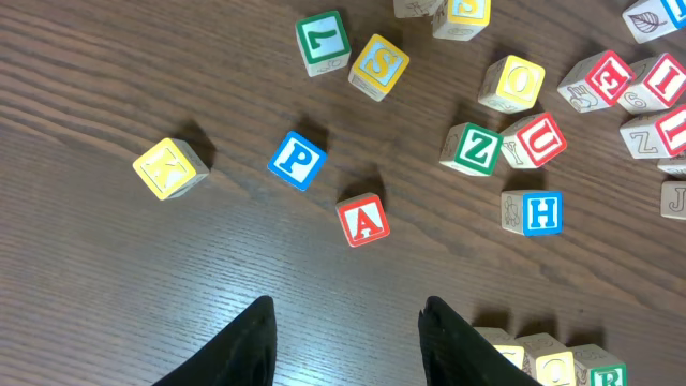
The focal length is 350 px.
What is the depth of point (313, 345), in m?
0.273
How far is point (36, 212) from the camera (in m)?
0.248
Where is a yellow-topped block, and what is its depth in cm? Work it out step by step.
Location: (169, 167)
Endpoints: (148, 185), (192, 151)
Size in pixels = √((192 − 148)² + (185 − 151)²) = 56 px
Real size ≈ 3.5 cm
Depth = focal length × real size / size in pixels = 350 × 3.5 / 56 = 21.9 cm
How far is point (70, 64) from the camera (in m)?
0.245
